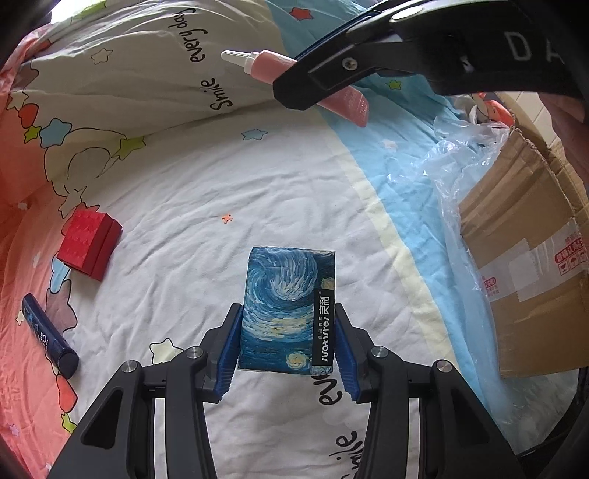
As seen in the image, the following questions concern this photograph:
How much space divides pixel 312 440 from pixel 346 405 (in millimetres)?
40

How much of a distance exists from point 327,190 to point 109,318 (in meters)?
0.259

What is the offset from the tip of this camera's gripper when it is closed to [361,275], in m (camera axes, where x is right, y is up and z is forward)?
(0.067, 0.014, 0.064)

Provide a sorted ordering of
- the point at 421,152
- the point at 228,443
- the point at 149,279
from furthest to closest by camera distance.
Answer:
the point at 421,152 → the point at 149,279 → the point at 228,443

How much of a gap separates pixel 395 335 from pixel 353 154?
0.711 ft

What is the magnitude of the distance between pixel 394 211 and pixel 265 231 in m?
0.141

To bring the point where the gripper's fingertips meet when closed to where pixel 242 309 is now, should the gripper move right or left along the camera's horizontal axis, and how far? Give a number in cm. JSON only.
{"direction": "left", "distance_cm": 2.2}

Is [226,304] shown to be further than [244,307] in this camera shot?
Yes

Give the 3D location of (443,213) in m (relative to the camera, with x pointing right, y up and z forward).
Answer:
(0.161, 0.040, 0.190)

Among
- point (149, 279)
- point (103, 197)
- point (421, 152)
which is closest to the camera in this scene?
point (149, 279)

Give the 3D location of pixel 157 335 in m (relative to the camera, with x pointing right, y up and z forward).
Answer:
(-0.111, -0.071, 0.164)

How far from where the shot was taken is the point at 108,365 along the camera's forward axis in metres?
0.145

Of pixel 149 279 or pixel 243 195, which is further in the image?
pixel 243 195

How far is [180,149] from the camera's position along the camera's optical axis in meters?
0.257

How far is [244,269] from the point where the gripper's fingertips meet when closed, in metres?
0.075

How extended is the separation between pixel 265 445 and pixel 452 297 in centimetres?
22.2

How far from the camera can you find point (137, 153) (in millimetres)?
258

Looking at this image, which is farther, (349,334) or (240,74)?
(240,74)

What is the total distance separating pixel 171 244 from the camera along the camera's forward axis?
200 millimetres

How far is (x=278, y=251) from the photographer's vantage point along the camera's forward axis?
113 millimetres

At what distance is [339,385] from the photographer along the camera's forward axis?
0.506 feet

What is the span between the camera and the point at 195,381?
0.210 ft

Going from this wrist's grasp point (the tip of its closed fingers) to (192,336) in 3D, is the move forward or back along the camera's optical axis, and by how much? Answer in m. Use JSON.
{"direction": "forward", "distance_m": 0.036}

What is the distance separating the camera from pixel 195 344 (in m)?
0.163

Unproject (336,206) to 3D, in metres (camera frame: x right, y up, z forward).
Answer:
(0.051, 0.047, 0.225)

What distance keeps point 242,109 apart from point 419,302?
1.131ft

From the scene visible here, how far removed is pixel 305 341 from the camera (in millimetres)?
94
